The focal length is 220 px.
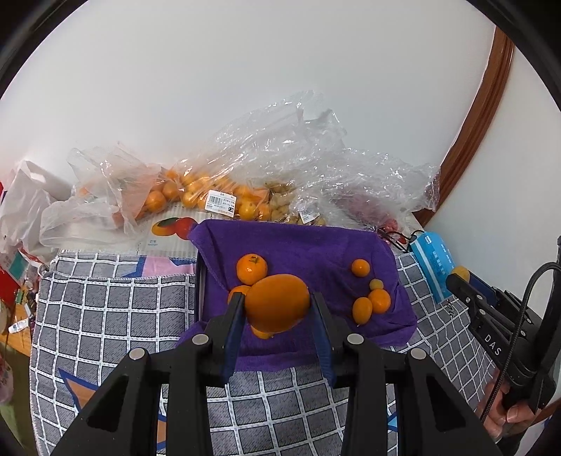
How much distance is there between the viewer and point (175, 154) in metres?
0.368

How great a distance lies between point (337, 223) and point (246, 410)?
344mm

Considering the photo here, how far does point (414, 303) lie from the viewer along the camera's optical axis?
0.353m

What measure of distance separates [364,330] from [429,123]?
0.529 m

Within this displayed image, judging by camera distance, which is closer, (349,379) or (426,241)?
(349,379)

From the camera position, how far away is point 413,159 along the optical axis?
0.480 meters

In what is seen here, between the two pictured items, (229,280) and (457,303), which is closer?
(229,280)

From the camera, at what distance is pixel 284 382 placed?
227 millimetres

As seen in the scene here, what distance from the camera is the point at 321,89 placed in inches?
12.73

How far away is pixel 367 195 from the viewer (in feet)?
1.156

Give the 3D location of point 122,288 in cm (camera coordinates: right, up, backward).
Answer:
(-21.8, -6.3, -24.3)

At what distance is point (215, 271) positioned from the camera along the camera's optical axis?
28.2cm

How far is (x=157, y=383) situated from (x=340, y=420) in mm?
258

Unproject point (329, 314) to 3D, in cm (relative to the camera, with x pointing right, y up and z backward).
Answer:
(2.5, -3.3, -9.5)

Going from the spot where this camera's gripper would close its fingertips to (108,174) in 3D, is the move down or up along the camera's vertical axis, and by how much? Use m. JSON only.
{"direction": "up", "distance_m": 0.118}

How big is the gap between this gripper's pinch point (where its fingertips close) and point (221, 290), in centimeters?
16.7

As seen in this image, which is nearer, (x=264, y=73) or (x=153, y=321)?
(x=153, y=321)

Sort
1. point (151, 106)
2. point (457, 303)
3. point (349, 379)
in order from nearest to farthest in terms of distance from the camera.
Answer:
1. point (349, 379)
2. point (151, 106)
3. point (457, 303)

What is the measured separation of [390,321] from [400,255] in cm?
17.3

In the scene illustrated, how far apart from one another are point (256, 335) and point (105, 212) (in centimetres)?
24.7

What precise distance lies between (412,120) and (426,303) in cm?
42.4

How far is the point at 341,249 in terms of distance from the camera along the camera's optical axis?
1.226ft

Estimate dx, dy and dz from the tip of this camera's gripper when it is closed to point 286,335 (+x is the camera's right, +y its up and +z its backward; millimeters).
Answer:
(13, -85, -135)

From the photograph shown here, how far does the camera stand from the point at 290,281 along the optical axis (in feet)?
0.369

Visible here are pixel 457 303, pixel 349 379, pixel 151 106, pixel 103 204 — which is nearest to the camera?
pixel 349 379

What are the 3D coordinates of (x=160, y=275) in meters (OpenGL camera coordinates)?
(-0.166, -0.046, -0.274)

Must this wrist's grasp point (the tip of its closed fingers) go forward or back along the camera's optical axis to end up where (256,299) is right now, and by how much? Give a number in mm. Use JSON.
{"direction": "back", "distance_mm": 24}
